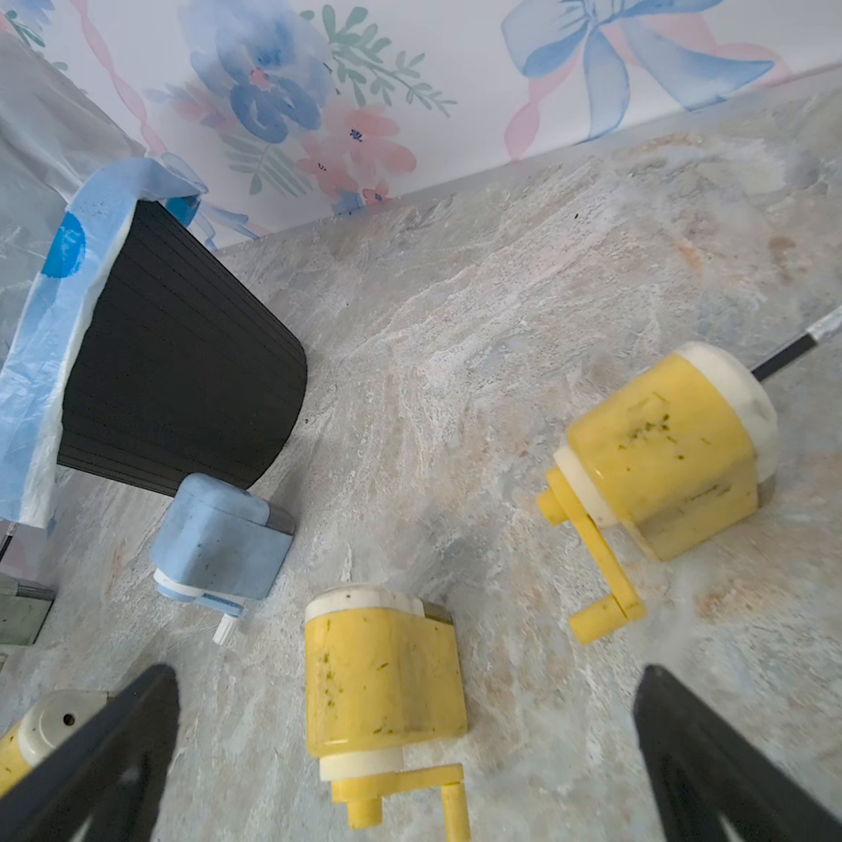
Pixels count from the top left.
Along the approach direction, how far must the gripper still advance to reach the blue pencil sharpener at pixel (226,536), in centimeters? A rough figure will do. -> 19 cm
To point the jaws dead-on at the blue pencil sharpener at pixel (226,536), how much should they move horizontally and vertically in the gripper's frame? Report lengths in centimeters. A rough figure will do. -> Left by 13 cm and down by 12 cm
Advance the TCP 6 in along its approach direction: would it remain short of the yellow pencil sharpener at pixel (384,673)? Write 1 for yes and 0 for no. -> 0
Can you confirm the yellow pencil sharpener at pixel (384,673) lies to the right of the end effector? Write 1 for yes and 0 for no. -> 0
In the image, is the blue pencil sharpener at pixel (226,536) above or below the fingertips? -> Above
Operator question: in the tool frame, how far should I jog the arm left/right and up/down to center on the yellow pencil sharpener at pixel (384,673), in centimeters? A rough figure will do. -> Left by 1 cm and down by 9 cm
